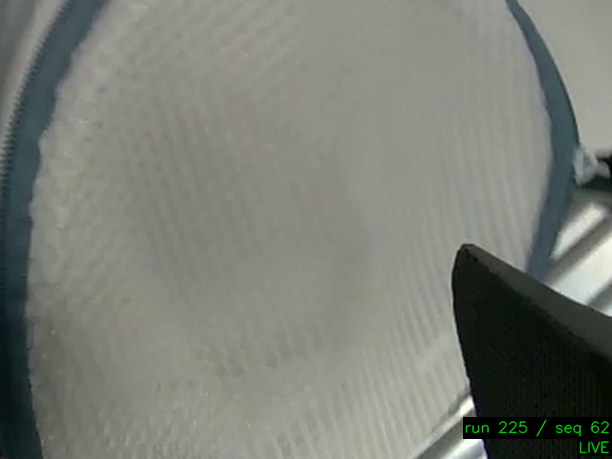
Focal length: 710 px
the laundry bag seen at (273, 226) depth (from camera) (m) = 0.151
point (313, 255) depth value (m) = 0.159
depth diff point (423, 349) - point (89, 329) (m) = 0.058
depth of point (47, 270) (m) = 0.119
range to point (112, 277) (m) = 0.128
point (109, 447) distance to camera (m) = 0.135
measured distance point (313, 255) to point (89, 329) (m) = 0.053
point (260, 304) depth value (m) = 0.153
